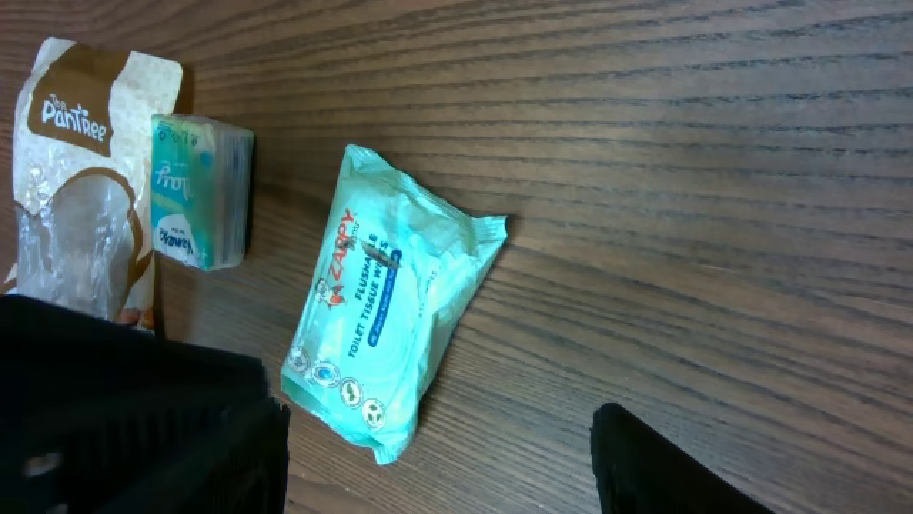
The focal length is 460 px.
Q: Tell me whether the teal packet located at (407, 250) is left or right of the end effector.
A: I'm going with left.
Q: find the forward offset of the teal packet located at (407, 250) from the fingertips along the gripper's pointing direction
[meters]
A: That'd be 0.093 meters.
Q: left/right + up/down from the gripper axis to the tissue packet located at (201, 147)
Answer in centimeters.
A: The gripper should go 12.3 centimeters to the left and 2.6 centimeters up.
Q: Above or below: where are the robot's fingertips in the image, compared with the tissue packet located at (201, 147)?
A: In the image, the robot's fingertips are below the tissue packet located at (201, 147).
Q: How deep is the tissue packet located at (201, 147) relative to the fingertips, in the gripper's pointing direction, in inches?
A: 6.0 inches along the approach axis.
